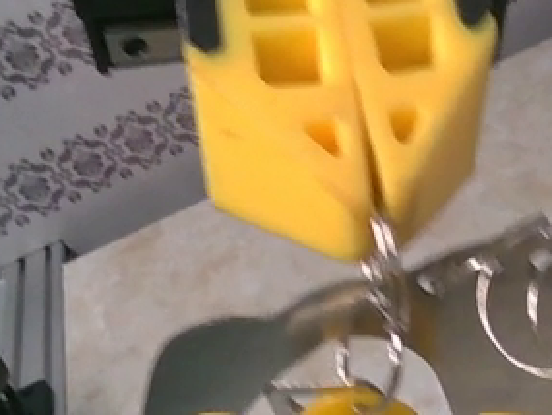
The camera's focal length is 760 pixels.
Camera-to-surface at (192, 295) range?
70.5 centimeters.

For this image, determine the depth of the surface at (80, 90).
78.5 centimeters.

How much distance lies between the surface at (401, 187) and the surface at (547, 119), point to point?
66.0 centimeters.

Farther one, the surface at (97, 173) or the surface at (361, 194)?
The surface at (97, 173).

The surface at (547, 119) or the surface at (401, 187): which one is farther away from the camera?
The surface at (547, 119).

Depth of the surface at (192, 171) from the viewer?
86.1 centimeters.

